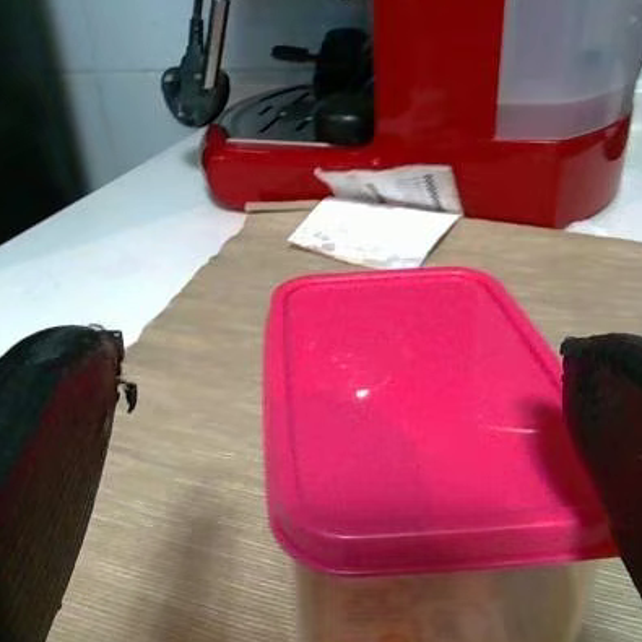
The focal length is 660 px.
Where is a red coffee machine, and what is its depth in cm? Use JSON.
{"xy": [493, 77], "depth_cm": 32.9}
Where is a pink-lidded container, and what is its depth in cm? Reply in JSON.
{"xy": [438, 519], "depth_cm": 10.3}
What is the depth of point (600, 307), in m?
0.281
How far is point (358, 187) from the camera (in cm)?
36.6
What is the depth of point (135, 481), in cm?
20.4
